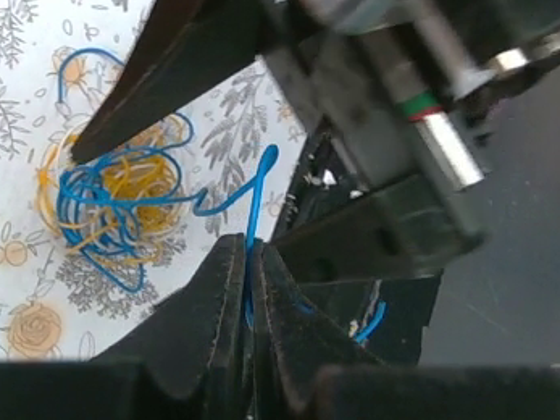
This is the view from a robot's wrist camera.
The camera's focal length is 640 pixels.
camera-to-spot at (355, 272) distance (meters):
0.167
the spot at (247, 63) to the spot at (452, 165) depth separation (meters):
0.088
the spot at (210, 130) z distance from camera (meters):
0.380
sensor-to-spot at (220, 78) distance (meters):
0.230
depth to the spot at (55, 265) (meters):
0.340
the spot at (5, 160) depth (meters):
0.325
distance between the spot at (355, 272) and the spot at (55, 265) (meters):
0.224
